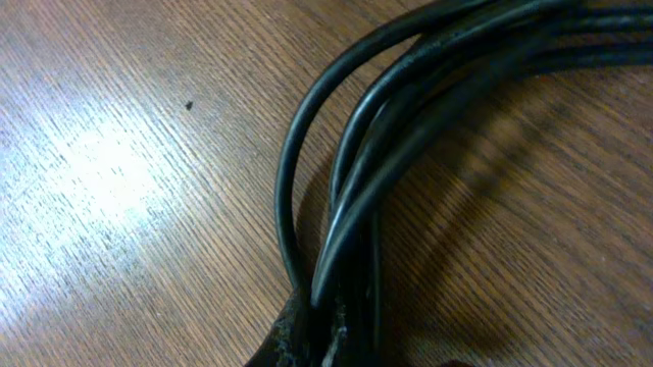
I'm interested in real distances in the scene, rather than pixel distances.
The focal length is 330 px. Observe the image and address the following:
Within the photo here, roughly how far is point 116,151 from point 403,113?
0.109 metres

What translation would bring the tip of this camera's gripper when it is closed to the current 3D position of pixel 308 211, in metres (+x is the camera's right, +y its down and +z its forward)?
(-0.005, -0.026, 0.012)

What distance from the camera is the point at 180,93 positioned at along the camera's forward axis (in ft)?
0.401

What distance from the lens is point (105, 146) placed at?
129 millimetres

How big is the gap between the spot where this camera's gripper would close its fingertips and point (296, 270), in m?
0.013

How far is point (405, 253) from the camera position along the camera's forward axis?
9.8cm

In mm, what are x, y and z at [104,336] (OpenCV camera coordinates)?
(-82, 58, 123)

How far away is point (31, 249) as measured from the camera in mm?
135

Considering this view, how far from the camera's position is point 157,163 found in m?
0.122

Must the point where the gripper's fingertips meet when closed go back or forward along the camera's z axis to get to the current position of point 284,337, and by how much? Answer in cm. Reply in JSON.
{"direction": "back", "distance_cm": 3.1}

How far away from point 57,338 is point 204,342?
66 mm

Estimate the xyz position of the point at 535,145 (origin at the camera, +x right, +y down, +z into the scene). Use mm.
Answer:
(59, -10, 92)

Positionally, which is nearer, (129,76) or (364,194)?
(364,194)

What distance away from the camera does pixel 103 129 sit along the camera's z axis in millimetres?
130

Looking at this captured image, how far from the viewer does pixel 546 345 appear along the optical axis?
8.8cm

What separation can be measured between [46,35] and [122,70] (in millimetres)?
46

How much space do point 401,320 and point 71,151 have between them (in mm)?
141

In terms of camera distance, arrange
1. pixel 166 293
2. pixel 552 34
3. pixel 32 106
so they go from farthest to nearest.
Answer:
pixel 32 106 → pixel 166 293 → pixel 552 34

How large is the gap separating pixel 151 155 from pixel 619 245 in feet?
0.489

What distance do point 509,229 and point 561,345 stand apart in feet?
0.106

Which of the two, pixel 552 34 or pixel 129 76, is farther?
pixel 129 76

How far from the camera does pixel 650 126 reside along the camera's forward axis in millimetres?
86

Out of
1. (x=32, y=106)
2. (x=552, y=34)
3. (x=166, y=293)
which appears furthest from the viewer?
(x=32, y=106)

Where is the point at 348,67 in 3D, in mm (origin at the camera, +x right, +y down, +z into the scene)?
(7, -33, 96)

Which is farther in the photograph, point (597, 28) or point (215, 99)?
point (215, 99)

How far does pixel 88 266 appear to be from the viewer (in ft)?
0.418

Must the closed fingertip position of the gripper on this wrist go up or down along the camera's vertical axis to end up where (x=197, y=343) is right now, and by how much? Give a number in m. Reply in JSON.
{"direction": "down", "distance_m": 0.021}
